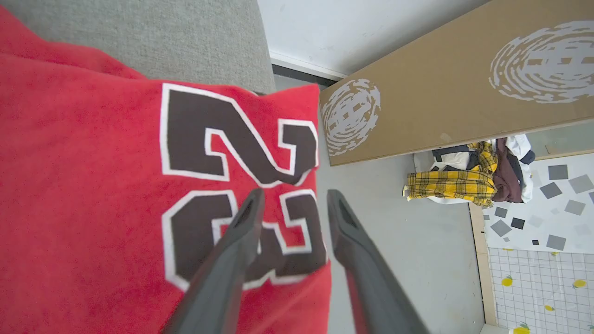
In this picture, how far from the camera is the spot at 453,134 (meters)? The camera is 0.477 m from the spot at 453,134.
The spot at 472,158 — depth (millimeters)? 834 mm, roughly.
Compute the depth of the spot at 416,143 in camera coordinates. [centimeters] The spot at 416,143 sits about 53.8 cm away.
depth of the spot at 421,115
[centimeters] The spot at 421,115 sits about 52.3 cm away.
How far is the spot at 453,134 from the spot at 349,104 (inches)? I get 11.5 in.
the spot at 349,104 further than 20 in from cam yep
